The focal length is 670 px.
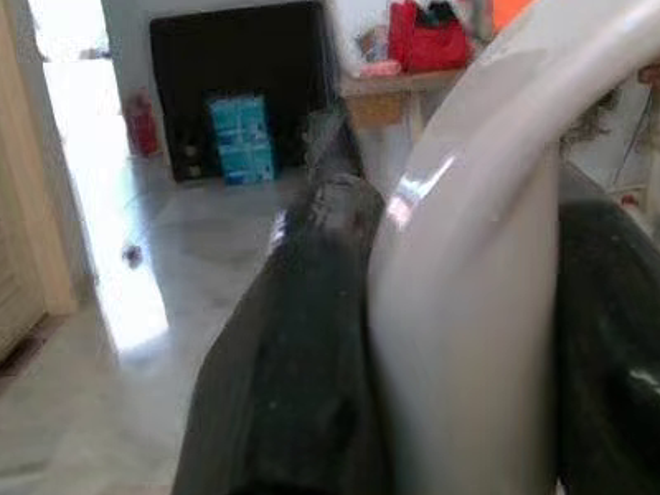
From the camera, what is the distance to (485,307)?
64 millimetres

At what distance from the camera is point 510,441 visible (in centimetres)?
6.8

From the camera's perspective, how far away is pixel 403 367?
68 millimetres

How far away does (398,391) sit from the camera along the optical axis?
70mm

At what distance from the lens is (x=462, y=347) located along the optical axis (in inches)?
2.57

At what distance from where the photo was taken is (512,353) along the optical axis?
66mm

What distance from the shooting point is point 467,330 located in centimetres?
6.4
